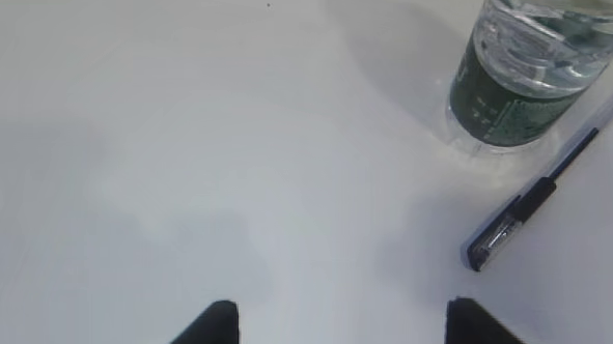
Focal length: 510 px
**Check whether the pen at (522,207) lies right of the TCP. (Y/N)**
Y.

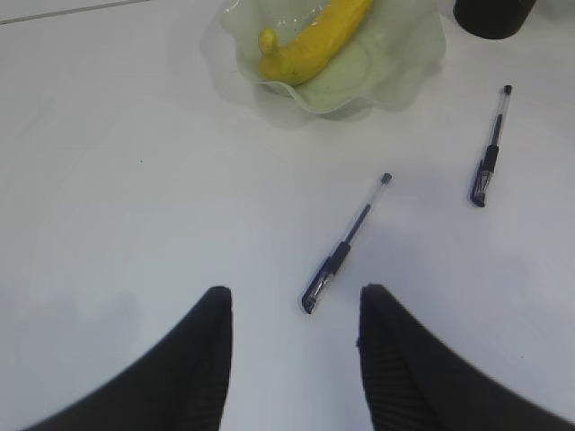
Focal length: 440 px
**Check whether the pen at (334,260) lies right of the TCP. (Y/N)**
Y.

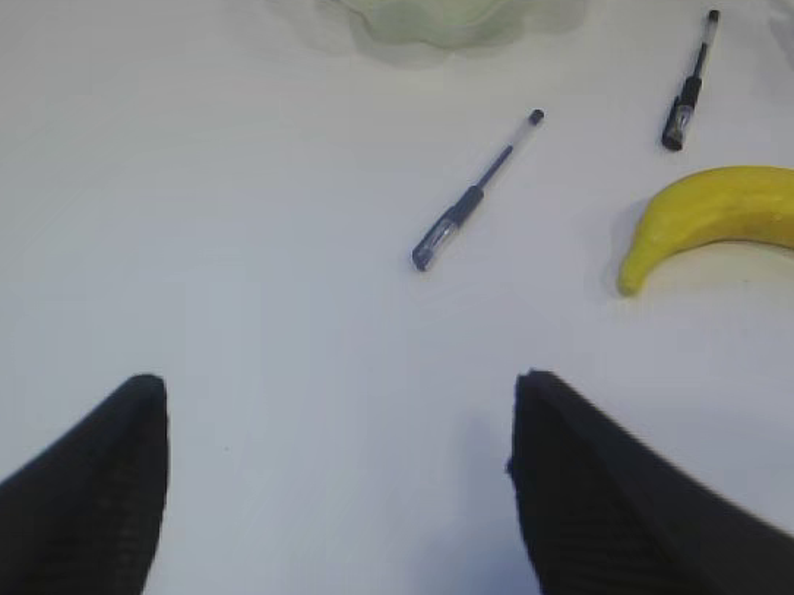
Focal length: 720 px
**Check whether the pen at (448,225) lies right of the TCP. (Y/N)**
Y.

